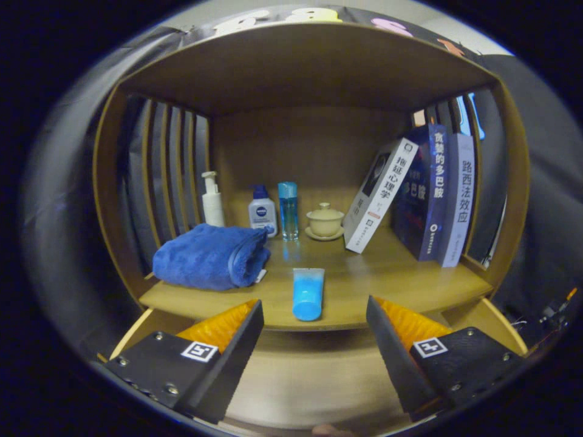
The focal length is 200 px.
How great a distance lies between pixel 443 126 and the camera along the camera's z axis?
0.214 metres

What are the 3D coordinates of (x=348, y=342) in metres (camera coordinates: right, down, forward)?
(0.083, 0.220, 0.243)

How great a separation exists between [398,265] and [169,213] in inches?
16.25

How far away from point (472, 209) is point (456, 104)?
23.4 centimetres

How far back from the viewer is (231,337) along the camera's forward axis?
0.086 meters

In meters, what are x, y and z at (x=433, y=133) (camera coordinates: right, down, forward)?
(0.216, -0.158, 0.225)

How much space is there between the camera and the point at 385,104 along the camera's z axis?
37.1 cm

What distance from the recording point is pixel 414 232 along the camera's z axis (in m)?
0.313

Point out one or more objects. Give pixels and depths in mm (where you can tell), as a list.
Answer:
- saucer [332,237]: 404 mm
- countertop [384,279]: 252 mm
- blue tube [308,294]: 192 mm
- small white bottle [262,211]: 436 mm
- folded blue towel [208,256]: 244 mm
- clear blue bottle [288,209]

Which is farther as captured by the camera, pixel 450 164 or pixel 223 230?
pixel 223 230

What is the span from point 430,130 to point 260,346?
47.6 centimetres

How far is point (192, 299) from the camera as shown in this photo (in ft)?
0.750

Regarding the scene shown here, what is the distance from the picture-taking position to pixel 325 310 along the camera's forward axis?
20.5 centimetres

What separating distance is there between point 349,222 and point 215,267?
0.954ft

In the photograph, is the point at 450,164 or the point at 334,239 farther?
the point at 334,239

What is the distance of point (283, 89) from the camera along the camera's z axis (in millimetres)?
321

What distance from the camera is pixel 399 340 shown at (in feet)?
0.232
